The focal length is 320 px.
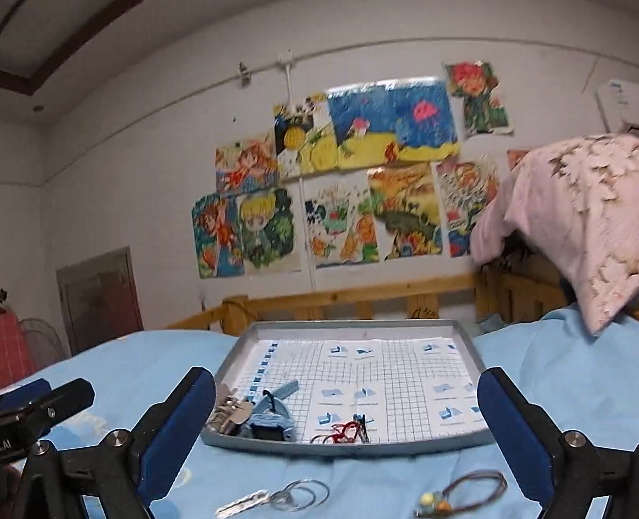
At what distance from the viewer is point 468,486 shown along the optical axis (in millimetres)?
194

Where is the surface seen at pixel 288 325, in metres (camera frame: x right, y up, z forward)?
(-0.053, -0.110, 0.528)

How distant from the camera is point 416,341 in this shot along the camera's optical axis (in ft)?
1.593

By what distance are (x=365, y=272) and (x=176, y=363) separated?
2.992 feet

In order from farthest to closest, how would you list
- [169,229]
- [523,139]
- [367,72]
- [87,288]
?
[87,288] > [169,229] > [367,72] > [523,139]

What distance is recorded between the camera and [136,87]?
59.43 inches

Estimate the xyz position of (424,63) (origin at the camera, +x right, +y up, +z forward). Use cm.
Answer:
(43.6, 86.3, 113.9)

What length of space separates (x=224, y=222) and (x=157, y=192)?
46.1 cm

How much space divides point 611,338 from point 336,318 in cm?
101.2

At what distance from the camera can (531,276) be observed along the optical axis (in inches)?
30.75

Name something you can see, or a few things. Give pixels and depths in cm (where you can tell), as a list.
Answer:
- blue clip [271,415]: 30.8 cm
- pink flowered blanket [608,221]: 35.0 cm
- grey shallow tray [466,346]: 42.1 cm
- wooden bed rail [366,301]: 119.7 cm
- clear tag [273,496]

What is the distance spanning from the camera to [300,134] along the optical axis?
4.193 ft

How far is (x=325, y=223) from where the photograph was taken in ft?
4.178

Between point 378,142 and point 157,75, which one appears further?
point 157,75

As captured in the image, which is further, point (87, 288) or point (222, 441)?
point (87, 288)

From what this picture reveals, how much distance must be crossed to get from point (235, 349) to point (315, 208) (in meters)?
0.889

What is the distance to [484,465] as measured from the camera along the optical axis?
0.221 metres

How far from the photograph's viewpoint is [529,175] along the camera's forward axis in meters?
0.572
